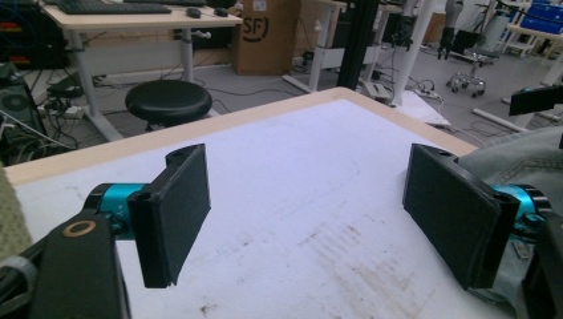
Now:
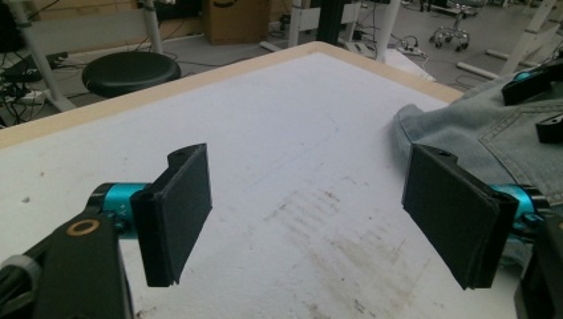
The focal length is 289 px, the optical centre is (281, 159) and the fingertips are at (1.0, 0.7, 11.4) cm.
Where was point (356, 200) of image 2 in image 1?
[374, 235]
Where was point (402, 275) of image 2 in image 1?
[411, 301]
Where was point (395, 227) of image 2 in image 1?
[405, 261]
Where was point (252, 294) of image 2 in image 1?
[290, 303]
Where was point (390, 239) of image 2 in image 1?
[402, 270]
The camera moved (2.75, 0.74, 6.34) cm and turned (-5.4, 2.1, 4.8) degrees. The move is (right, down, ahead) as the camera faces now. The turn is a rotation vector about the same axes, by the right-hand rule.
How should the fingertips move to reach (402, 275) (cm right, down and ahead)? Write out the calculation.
Match in image 1: (411, 301)
Lens distortion: small
With the camera's turn undone = (411, 301) rotated by (5.4, -2.1, -4.8) degrees = (403, 257)
Shift in y = 257 - 275 = -18 px
Pixels from centre = 257 - 159 = 98 px
Depth = (focal length * move down - pixels from centre * move ahead) / shift = (289 * 0.74 - 98 * 6.34) / (-18) = (213.86 - 621.32) / (-18) = -407.46 / (-18) = 22.6 cm
Right of the camera: about 9.6 cm
Down from the camera: about 9.2 cm
Offset = (right, down, depth) - fingertips = (9.6, 9.2, 22.6) - (1.0, 0.7, 11.4) = (8.6, 8.5, 11.2) cm
If I closed now, would that point be between the fingertips? no
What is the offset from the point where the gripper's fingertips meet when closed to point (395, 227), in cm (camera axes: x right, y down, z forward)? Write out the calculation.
Match in image 1: (405, 261)
Lens distortion: small
With the camera's turn undone = (405, 261) rotated by (5.4, -2.1, -4.8) degrees = (396, 220)
Shift in y = 220 - 227 = -7 px, too small to triangulate
Estimated depth: about 25.5 cm
Right of the camera = (x - centre x) * depth / focal length = (395 - 281) * 25.5 / 289 = 10.1 cm
Down from the camera = (y - centre y) * depth / focal length = (227 - 159) * 25.5 / 289 = 6.0 cm
Offset = (right, down, depth) - fingertips = (10.1, 6.0, 25.5) - (1.0, 0.7, 11.4) = (9.1, 5.3, 14.1) cm
If I closed now, would that point be between the fingertips? no
